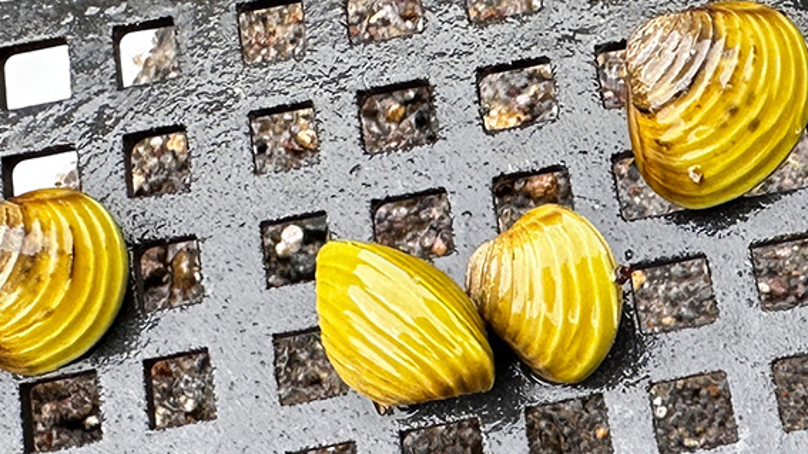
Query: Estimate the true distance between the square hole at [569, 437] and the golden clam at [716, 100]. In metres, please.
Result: 0.054m.
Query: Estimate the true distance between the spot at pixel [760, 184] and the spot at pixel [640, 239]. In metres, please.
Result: 0.014m.
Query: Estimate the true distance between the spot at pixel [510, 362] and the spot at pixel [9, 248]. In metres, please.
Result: 0.054m.
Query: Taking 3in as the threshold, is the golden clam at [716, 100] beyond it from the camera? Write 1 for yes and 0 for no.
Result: 1
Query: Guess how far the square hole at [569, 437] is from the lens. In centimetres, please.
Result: 20.8cm.
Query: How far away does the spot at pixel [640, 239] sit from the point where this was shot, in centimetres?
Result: 17.9cm.
